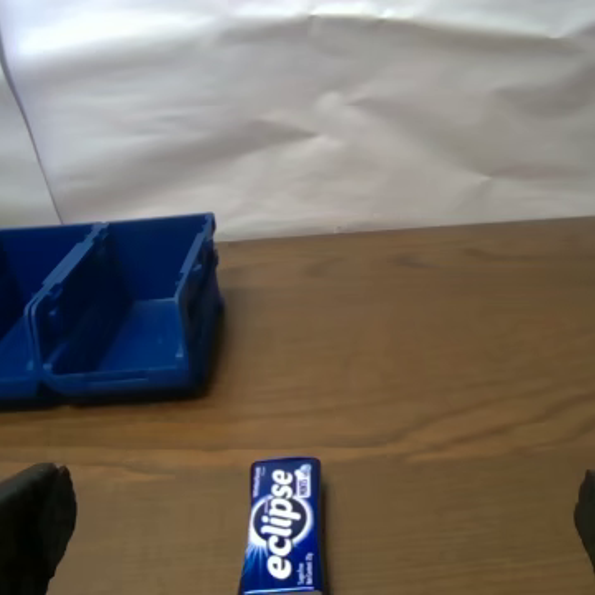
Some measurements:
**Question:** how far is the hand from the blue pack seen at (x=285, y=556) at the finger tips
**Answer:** 17.4 centimetres.

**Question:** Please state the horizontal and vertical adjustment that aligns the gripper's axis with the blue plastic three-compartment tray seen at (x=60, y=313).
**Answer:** Left by 19.2 centimetres, then down by 10.9 centimetres.

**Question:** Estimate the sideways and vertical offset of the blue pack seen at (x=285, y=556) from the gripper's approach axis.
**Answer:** Left by 2.3 centimetres, then down by 14.7 centimetres.

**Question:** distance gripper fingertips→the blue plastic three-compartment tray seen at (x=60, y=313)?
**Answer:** 33.1 centimetres.

